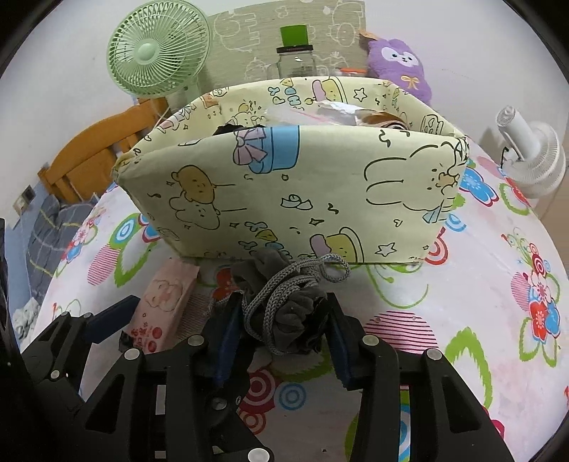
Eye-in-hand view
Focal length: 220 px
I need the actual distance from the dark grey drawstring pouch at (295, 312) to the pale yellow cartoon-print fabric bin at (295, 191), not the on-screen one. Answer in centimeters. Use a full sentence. Between the dark grey drawstring pouch at (295, 312) and the pale yellow cartoon-print fabric bin at (295, 191), the distance is 5.5 centimeters.
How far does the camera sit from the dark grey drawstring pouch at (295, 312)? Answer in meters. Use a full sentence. Seen from the camera, the dark grey drawstring pouch at (295, 312) lies at a depth of 0.094 meters.
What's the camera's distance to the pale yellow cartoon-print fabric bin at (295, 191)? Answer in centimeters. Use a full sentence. The estimated depth of the pale yellow cartoon-print fabric bin at (295, 191) from the camera is 9.9 centimeters.
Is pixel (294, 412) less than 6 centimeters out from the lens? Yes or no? no
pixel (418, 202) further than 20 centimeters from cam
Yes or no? no
